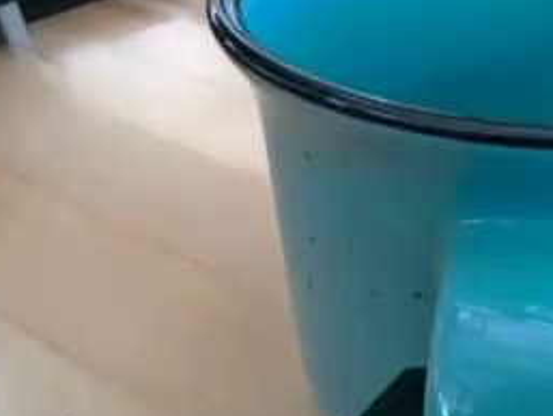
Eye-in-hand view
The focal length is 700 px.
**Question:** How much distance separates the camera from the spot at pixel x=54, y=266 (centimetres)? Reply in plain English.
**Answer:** The estimated depth of the spot at pixel x=54, y=266 from the camera is 22.2 cm.

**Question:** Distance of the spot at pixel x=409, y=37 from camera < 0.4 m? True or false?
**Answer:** true

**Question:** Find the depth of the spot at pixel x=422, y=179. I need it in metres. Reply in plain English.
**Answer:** The spot at pixel x=422, y=179 sits 0.091 m from the camera.

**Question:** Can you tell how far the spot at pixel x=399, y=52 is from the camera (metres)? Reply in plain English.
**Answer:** The distance between the lens and the spot at pixel x=399, y=52 is 0.171 m.

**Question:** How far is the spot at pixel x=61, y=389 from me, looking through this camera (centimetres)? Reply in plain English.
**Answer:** The range from the camera to the spot at pixel x=61, y=389 is 18.0 cm.

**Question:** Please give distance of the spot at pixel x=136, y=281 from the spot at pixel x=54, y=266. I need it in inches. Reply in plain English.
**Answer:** distance from the spot at pixel x=136, y=281 to the spot at pixel x=54, y=266 is roughly 1.1 in

